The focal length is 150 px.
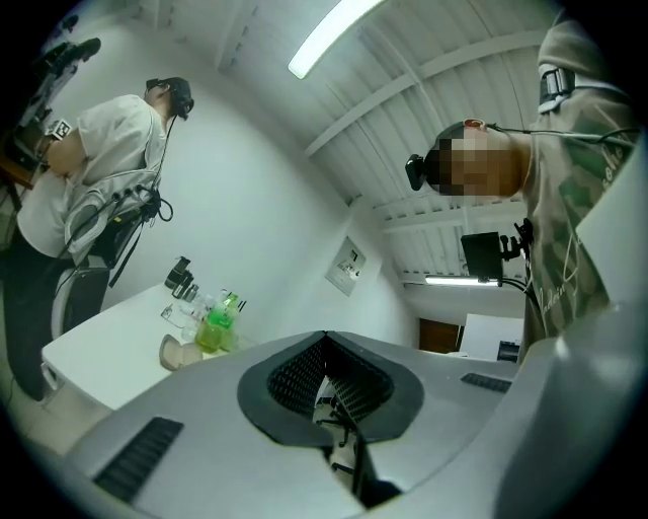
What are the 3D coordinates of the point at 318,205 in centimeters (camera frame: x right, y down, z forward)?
(-5.8, -64.4, 181.9)

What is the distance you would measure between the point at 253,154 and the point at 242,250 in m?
1.002

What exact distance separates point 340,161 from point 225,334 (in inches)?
82.60

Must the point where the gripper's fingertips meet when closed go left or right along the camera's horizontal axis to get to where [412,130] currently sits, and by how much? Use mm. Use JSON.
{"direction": "right", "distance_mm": 841}

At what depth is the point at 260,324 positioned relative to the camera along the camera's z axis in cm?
139.1

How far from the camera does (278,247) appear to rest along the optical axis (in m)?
1.524

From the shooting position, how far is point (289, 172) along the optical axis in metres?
1.574

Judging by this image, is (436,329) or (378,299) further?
(436,329)

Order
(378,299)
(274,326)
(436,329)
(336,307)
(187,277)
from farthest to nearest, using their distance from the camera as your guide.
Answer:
(436,329)
(378,299)
(336,307)
(274,326)
(187,277)

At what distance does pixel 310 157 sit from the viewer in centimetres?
174.3

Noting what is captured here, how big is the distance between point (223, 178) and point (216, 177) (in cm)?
6.6

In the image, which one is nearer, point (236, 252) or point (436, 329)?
point (236, 252)

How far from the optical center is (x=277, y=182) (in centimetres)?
150.1

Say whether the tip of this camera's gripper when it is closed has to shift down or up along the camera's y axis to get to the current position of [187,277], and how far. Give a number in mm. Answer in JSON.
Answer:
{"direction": "down", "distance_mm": 79}

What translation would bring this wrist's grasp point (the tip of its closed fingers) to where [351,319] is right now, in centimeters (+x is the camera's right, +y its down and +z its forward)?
(35.8, 74.2, 174.4)

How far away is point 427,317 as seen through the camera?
387.2cm

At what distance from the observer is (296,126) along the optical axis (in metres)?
1.539

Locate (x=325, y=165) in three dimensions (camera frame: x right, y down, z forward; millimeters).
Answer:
(32, -1248, 1892)

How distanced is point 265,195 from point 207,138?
2.761ft

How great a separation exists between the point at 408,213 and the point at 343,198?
0.952m

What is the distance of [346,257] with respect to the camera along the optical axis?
1.794 metres

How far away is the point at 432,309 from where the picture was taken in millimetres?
3218

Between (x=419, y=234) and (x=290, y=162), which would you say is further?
(x=419, y=234)

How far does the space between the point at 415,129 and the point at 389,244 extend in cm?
172.1

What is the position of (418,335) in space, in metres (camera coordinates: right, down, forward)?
(3.203, 2.600, 4.322)

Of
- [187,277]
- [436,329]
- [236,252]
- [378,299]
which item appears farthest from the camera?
[436,329]

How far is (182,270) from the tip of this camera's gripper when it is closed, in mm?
1304
